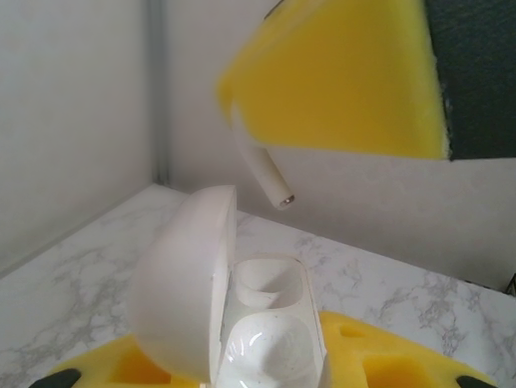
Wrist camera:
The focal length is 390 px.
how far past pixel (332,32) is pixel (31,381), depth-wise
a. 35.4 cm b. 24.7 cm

a

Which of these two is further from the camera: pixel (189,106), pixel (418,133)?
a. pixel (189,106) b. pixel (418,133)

a

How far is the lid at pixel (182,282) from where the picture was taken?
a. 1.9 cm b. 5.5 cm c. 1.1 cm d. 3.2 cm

b

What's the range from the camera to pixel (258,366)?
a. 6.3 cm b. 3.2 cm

a

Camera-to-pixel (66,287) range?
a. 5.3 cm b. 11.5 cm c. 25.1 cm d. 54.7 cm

d

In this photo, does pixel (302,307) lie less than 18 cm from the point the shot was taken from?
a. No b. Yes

b

